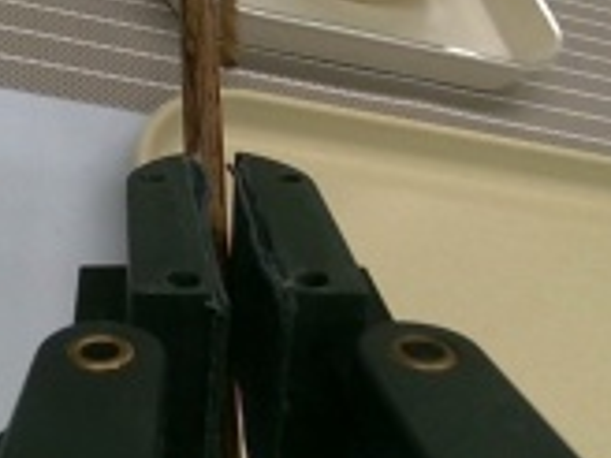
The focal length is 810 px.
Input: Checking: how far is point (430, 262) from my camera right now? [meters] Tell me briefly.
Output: About 0.232m.
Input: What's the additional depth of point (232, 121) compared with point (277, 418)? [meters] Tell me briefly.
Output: It's 0.143m deeper.
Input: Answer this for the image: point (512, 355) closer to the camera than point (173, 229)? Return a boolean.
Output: false
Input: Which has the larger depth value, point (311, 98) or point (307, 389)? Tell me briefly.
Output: That's point (311, 98).
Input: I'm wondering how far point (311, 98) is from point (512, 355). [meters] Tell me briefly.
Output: roughly 0.095m
